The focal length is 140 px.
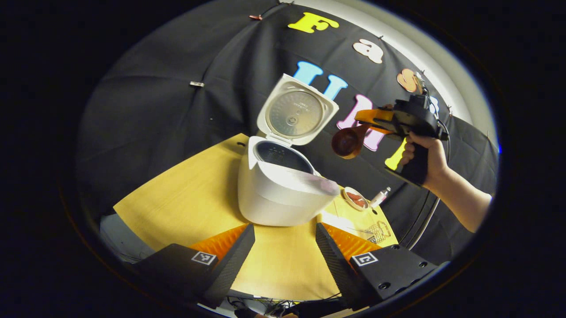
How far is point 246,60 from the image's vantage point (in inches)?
24.95

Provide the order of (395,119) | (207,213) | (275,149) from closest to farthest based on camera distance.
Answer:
(395,119) < (207,213) < (275,149)

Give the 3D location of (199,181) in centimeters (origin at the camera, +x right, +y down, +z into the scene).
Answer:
(-24.9, 6.5, 36.7)

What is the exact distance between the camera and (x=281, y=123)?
47.2cm

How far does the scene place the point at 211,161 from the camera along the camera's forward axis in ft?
1.547

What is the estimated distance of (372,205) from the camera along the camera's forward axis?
2.588ft

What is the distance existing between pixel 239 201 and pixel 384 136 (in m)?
0.967

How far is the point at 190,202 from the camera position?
0.288 m

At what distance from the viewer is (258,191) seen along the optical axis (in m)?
0.261

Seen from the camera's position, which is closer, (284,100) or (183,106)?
(284,100)

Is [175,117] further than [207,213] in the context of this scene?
Yes

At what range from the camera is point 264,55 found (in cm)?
62.3

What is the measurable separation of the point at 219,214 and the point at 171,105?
0.707m

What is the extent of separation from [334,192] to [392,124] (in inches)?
8.66

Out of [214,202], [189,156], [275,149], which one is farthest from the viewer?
[189,156]

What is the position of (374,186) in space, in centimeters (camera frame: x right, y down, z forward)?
(73.0, 21.8, 94.4)

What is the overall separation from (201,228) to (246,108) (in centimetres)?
76.0

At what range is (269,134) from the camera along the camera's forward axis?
1.594 feet

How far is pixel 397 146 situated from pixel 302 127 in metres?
0.830

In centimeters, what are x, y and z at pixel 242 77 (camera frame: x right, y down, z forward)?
(-24.5, -58.3, 68.7)

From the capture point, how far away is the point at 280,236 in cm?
33.3

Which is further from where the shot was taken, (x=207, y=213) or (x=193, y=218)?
(x=207, y=213)

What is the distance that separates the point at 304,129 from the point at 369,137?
0.578m
